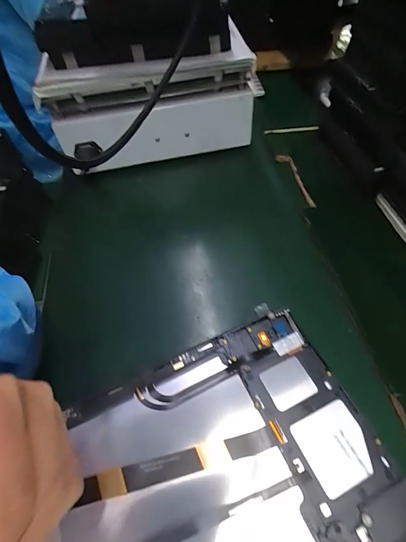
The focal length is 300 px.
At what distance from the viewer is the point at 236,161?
0.53 metres

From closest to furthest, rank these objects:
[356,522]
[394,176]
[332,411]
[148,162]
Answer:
[356,522] → [332,411] → [394,176] → [148,162]

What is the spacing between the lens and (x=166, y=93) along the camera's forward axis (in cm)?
44.0

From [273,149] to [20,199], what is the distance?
48.1cm

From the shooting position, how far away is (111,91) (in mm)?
427

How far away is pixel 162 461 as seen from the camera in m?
0.19

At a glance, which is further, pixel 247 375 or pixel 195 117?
pixel 195 117

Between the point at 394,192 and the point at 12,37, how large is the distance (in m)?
0.93

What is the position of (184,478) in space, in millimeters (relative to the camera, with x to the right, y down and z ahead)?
(-11, 126, 184)

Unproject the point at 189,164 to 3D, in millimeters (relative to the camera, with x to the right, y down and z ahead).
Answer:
(-22, -183, 522)

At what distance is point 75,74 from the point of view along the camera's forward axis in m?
0.43

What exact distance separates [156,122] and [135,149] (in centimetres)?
6.2

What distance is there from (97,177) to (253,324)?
0.41 m

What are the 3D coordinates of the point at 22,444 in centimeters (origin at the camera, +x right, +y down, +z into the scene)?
(-6.8, 6.6, 11.5)

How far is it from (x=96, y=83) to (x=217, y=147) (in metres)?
0.20

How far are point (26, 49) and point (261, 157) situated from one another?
0.68 m

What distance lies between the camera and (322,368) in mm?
215

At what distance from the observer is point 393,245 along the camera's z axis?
1.370ft

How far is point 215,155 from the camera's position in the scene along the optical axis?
1.727 ft

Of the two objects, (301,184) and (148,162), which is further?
(148,162)

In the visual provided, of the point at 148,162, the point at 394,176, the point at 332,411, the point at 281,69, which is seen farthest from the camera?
the point at 281,69

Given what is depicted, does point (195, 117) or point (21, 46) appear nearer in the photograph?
point (195, 117)

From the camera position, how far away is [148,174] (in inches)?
20.49
